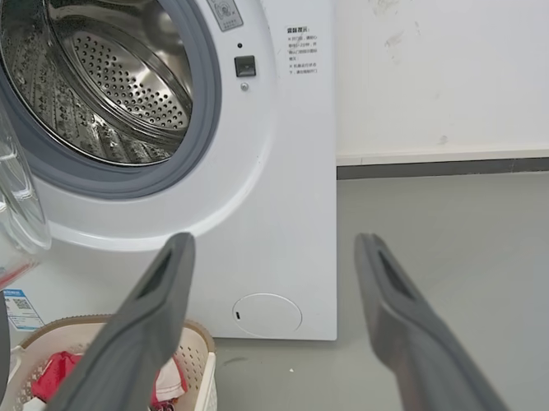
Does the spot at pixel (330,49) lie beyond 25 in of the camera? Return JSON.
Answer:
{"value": false}
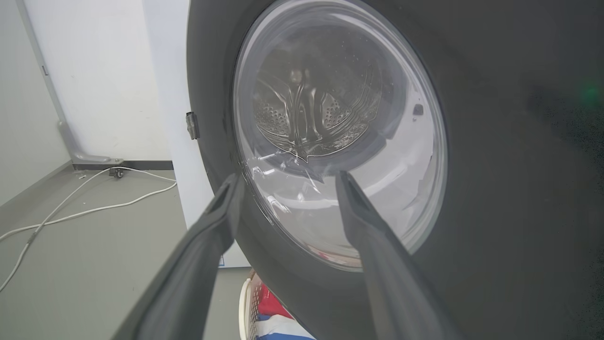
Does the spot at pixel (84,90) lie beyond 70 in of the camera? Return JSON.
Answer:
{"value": false}
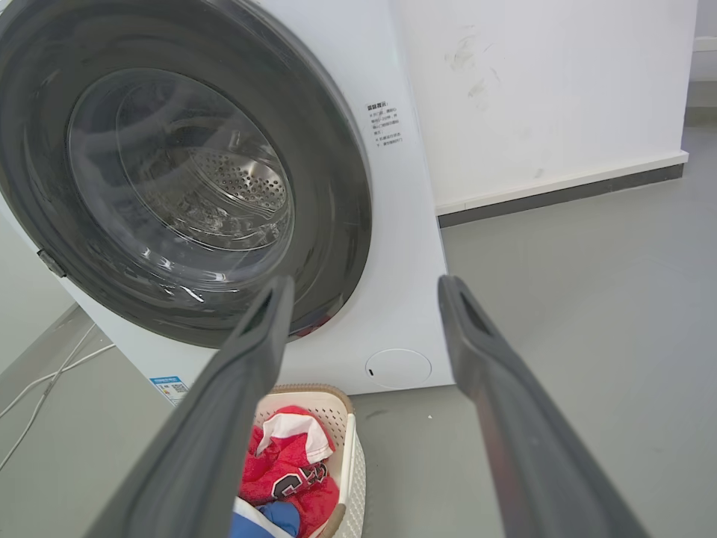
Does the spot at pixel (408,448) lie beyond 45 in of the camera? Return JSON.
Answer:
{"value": false}
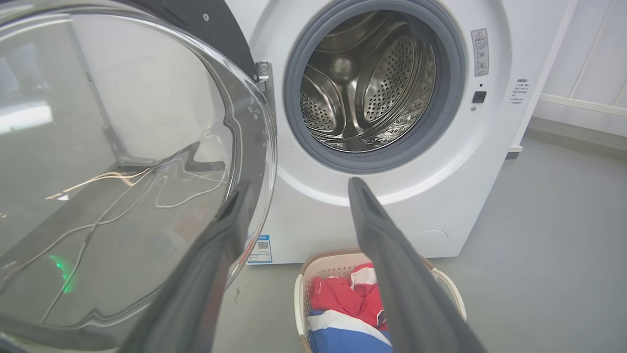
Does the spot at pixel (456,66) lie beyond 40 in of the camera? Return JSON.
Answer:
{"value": false}
